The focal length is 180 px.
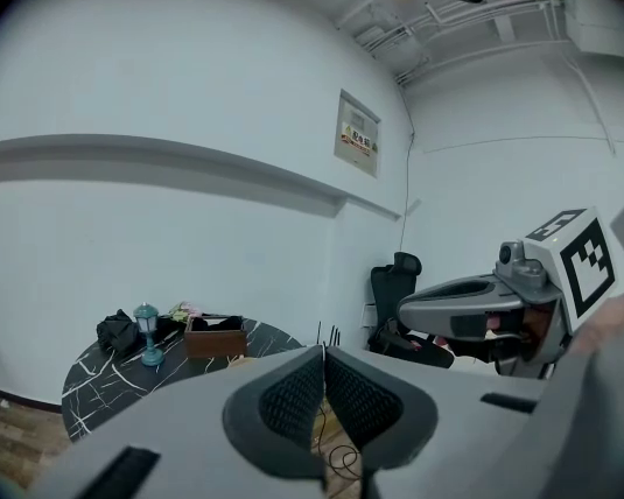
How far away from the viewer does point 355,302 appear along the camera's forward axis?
4.117 ft

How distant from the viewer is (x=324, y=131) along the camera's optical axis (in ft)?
3.059

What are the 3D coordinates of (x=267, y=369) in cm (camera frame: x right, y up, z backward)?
(-2.2, -5.8, -7.3)

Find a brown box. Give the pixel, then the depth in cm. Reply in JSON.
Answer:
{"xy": [216, 338], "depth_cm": 48.1}

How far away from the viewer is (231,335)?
50.3cm

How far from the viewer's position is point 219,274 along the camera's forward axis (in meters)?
0.825

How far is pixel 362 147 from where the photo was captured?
1.172 metres

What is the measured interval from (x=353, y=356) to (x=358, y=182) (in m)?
1.172

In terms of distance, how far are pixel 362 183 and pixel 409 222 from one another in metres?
0.616

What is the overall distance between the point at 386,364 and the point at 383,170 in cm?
144.9

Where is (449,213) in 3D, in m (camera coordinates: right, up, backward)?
(1.075, 0.297, -1.160)

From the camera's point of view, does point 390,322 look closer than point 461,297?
No

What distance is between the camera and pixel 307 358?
85mm

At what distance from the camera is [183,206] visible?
71.2cm

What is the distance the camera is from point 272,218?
3.151ft

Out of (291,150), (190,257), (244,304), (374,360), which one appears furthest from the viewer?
(244,304)

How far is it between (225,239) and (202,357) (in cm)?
54.8

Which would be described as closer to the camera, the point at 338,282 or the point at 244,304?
the point at 244,304
